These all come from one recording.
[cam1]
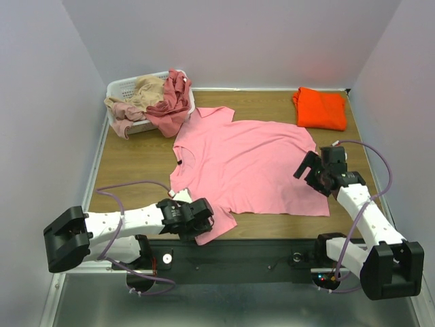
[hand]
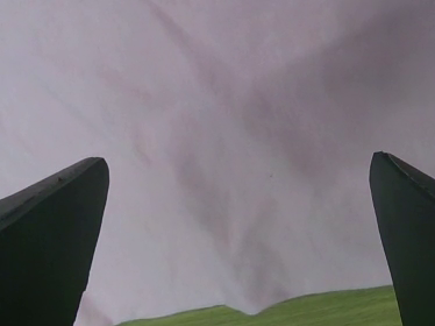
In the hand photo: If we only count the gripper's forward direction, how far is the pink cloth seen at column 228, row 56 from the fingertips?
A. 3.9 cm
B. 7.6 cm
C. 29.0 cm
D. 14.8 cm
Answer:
B
